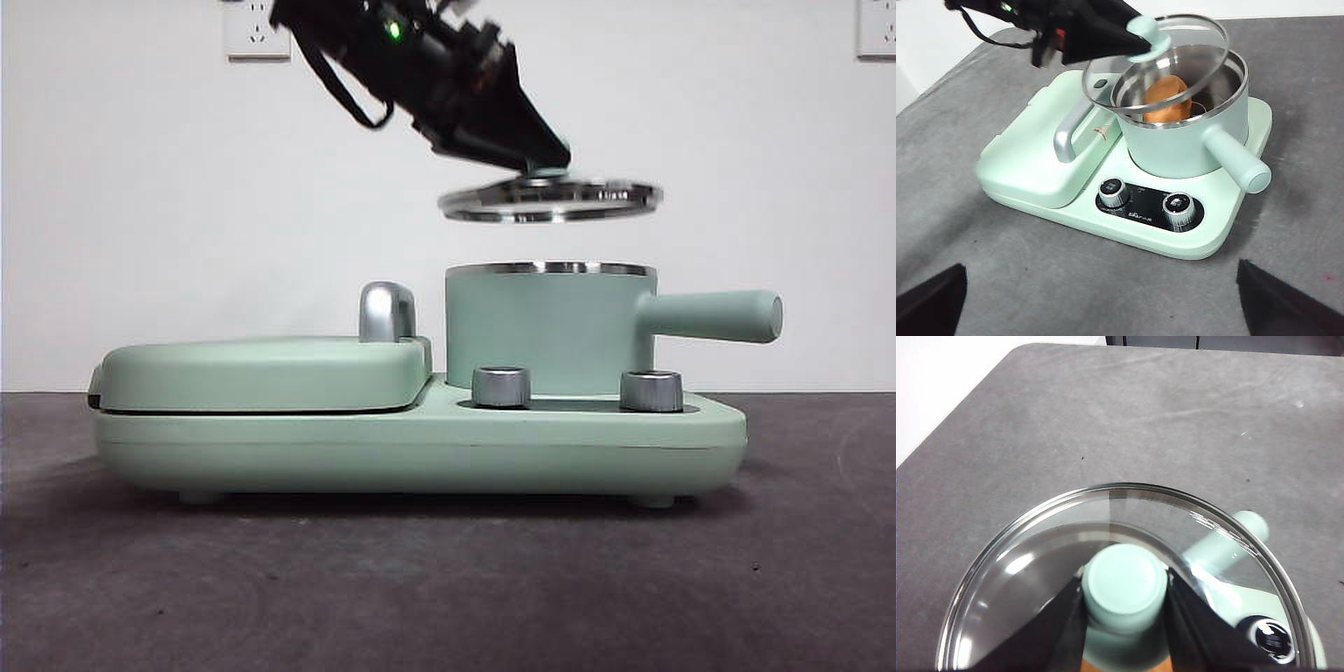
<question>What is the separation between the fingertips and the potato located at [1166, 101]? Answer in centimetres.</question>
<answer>33.2 centimetres.</answer>
